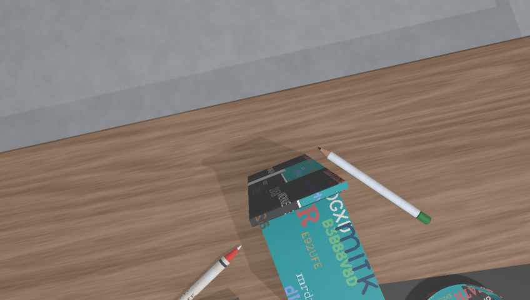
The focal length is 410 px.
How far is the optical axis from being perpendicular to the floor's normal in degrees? 78 deg
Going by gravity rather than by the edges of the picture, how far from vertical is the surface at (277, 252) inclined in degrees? 90 deg
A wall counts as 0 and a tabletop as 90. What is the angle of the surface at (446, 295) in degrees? 90 deg
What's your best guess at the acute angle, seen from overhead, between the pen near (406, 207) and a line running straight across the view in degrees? 35 deg
